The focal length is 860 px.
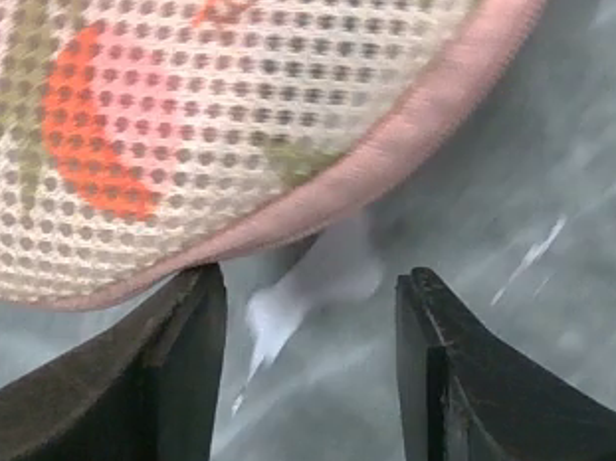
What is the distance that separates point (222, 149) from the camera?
11.9 cm

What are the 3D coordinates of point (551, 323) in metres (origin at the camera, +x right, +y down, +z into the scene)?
(0.048, 0.018, 0.169)

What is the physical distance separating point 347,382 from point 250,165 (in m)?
0.070

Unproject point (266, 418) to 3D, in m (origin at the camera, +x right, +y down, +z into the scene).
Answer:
(-0.008, 0.038, 0.178)

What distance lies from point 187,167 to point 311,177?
0.017m

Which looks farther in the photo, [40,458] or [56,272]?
[56,272]

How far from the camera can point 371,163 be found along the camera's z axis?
0.121m

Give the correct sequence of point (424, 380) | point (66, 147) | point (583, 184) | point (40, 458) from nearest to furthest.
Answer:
point (40, 458) < point (424, 380) < point (66, 147) < point (583, 184)

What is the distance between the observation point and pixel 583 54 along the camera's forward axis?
0.162 meters

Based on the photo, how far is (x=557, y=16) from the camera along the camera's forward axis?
16.2 centimetres

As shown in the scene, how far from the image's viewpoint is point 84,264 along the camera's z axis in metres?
0.129

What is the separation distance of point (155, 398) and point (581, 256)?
0.323 feet

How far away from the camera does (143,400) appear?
0.312ft

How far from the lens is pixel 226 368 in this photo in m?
0.178

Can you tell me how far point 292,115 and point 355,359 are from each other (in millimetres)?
71

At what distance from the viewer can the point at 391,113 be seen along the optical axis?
0.387 ft

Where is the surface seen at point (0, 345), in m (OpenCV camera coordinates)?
(-0.064, 0.024, 0.183)

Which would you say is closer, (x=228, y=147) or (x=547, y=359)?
(x=228, y=147)

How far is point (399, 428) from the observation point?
0.574ft

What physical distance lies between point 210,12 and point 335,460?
98 millimetres

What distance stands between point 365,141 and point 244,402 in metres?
0.078

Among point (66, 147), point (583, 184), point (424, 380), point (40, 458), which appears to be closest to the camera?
point (40, 458)
